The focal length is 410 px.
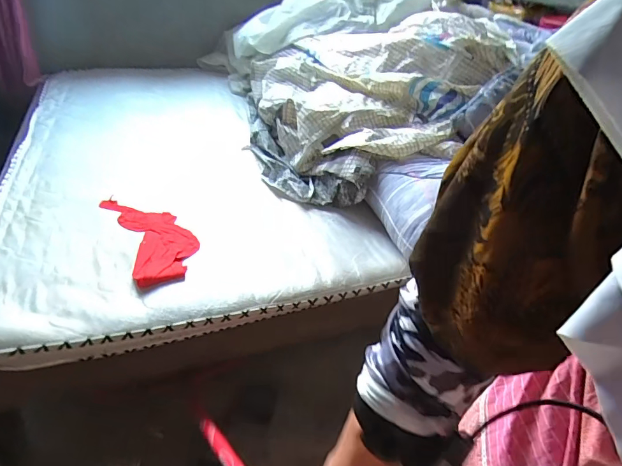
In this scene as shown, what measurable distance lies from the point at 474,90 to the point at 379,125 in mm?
314

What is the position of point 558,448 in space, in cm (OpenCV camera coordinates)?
(25.2, 22.0, 42.1)

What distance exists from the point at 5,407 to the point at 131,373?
21.7cm

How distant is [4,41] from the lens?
5.699 ft

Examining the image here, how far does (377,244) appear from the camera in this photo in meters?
1.01

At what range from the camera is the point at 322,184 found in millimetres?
1170

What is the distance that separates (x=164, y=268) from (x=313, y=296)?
0.30m

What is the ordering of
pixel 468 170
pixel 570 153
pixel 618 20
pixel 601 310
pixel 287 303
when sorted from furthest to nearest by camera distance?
pixel 287 303 → pixel 468 170 → pixel 570 153 → pixel 601 310 → pixel 618 20

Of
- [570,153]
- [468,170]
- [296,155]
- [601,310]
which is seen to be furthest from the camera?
[296,155]

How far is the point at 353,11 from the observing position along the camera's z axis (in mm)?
1738

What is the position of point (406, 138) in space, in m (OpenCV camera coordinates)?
(0.254, -0.252, 1.101)

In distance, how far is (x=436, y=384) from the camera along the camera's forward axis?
0.34 metres

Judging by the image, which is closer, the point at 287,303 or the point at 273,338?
the point at 287,303

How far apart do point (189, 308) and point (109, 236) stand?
1.003 feet

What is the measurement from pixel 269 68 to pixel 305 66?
0.634 ft

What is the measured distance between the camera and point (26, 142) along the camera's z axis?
1276 millimetres

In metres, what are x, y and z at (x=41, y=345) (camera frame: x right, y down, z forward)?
(-0.431, 0.181, 0.662)

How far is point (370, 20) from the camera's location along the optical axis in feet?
5.62

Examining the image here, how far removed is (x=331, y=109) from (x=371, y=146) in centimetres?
23.3

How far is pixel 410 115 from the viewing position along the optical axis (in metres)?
1.24

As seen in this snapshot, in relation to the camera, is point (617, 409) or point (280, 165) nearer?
point (617, 409)

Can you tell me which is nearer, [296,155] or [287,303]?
[287,303]

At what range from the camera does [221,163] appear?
1.50m
